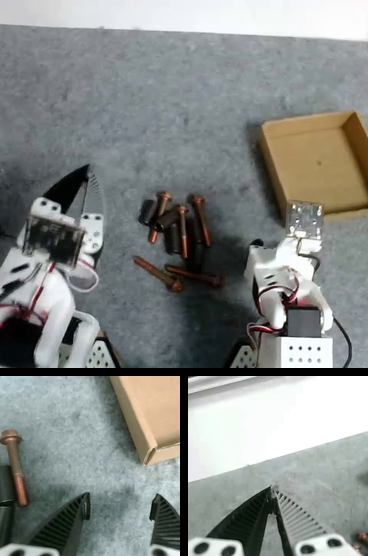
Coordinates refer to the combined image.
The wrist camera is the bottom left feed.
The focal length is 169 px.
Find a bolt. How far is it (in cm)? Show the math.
Position in the image: (13, 466)
Endpoints: (7, 429), (26, 490)
Apparent size = sqrt((26 - 7)^2 + (490 - 429)^2) = 64 px
True size ≈ 5.9 cm
Distance from the camera = focal length * true size / apparent size = 169 * 5.9 / 64 = 15.6 cm
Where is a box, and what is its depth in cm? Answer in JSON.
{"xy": [173, 414], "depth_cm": 16.0}
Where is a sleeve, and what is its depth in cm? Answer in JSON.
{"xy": [2, 485], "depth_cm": 14.0}
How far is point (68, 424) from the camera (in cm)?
16.6
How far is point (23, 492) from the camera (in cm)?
14.5
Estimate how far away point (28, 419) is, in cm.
17.1
